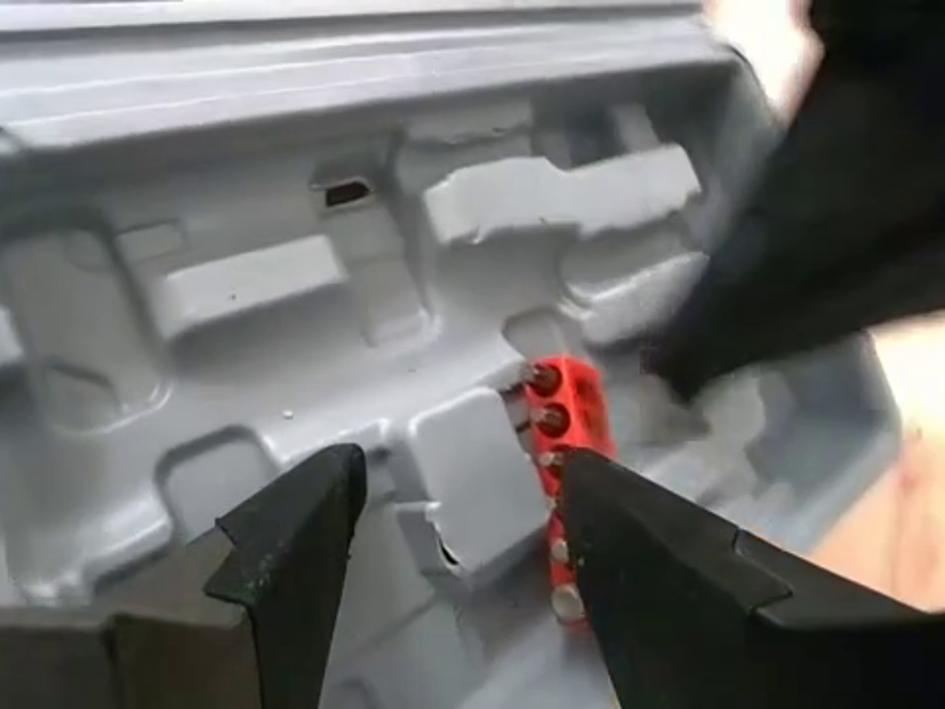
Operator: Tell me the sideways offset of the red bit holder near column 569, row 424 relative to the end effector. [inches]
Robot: That's 0.9 in to the right.
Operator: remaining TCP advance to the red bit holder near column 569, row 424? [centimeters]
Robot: 0.8 cm along the approach axis.
